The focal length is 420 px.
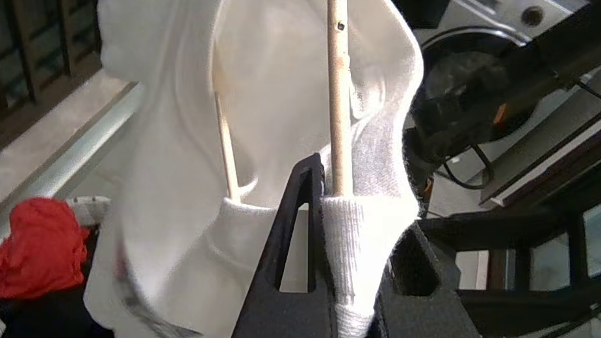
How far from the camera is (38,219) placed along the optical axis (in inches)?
32.64

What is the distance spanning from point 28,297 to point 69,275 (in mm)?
81

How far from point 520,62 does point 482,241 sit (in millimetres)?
290

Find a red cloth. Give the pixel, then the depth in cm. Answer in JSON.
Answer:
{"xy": [40, 249], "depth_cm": 81.5}

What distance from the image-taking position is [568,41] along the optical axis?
472mm

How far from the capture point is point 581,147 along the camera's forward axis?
51.12 inches

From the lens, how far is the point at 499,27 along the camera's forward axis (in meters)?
1.17

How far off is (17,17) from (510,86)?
933mm

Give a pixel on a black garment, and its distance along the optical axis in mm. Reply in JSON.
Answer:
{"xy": [52, 327], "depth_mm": 788}

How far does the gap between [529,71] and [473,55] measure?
839 millimetres

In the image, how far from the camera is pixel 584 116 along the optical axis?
129.2 cm

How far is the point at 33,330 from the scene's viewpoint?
78.6 centimetres

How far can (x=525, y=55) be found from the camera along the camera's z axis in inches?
19.89

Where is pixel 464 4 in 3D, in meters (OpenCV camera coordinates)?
(0.449, -0.452, 1.170)

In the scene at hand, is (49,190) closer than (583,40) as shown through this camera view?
No

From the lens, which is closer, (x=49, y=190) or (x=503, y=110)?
(x=503, y=110)

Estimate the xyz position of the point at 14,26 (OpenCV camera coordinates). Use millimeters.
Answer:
(-598, -298, 883)

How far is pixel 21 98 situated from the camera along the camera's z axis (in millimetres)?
995
